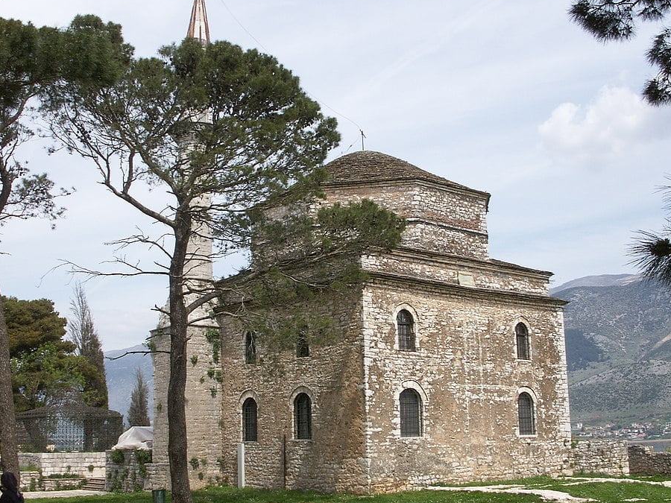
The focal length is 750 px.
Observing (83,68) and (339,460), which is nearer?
(83,68)

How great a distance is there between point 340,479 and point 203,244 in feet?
28.3

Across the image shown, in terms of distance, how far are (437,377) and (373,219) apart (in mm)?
5313

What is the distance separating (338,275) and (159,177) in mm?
4644

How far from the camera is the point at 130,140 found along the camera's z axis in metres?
16.5

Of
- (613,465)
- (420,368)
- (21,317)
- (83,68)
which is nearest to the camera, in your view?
(83,68)

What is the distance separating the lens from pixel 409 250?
20.6m

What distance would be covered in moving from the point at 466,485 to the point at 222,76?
11776 millimetres

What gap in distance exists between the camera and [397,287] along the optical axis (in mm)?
19875

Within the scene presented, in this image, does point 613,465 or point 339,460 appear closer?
point 339,460

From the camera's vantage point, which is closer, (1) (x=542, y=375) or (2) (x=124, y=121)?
(2) (x=124, y=121)

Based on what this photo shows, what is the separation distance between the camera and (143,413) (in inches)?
1936

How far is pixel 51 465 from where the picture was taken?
27.0m

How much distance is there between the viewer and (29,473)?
26537mm

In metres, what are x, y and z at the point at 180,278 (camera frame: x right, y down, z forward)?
(-3.58, 0.62, 17.49)

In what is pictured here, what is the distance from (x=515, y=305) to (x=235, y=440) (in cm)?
923

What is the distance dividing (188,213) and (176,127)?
1.95 m

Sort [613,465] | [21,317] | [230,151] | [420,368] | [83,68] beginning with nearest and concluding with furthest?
[83,68] < [230,151] < [420,368] < [613,465] < [21,317]

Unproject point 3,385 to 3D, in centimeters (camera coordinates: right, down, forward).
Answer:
(-676, 273, 1540)

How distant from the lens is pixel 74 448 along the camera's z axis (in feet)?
97.5

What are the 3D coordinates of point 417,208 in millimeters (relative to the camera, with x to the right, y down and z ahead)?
(2444, -1282, 22371)

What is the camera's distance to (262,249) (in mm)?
17321

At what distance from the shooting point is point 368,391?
1856cm
